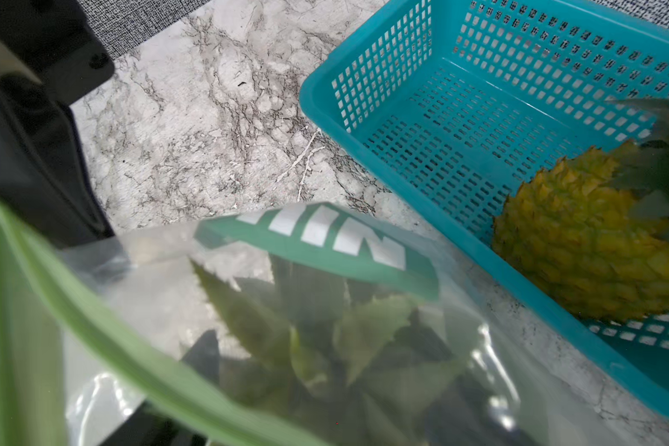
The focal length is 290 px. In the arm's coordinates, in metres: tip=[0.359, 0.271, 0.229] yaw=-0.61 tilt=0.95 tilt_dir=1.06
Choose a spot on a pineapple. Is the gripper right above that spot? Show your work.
Pineapple: pixel (617, 231)
Spot straight below the gripper: (350, 347)
Gap right in the image ≈ 0.162 m
Gap up in the image ≈ 0.057 m
Image right, in the arm's axes = (cos(yaw), sin(yaw)) = (cos(-0.61), sin(-0.61)) = (0.820, -0.573)
Image up, in the arm's axes = (-sin(yaw), cos(yaw)) = (0.573, 0.820)
Move = gap right * image right + gap up * image up = 0.162 * (0.820, -0.573) + 0.057 * (0.573, 0.820) = (0.166, -0.046) m
Goal = tip + move = (0.359, 0.271) + (0.166, -0.046) = (0.525, 0.225) m
Length of the move = sqrt(0.166^2 + (-0.046)^2) = 0.172 m
Lined up (within 0.02 m)? 0.172 >= 0.02, so no
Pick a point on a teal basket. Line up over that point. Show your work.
Teal basket: pixel (463, 90)
Spot straight below the gripper: (350, 347)
Gap right in the image ≈ 0.165 m
Gap up in the image ≈ 0.287 m
Image right, in the arm's axes = (cos(yaw), sin(yaw)) = (cos(-0.61), sin(-0.61)) = (0.820, -0.573)
Image up, in the arm's axes = (-sin(yaw), cos(yaw)) = (0.573, 0.820)
Move = gap right * image right + gap up * image up = 0.165 * (0.820, -0.573) + 0.287 * (0.573, 0.820) = (0.300, 0.141) m
Goal = tip + move = (0.359, 0.271) + (0.300, 0.141) = (0.659, 0.412) m
Length of the move = sqrt(0.300^2 + 0.141^2) = 0.331 m
Lined up already (within 0.02 m)? 0.331 >= 0.02, so no
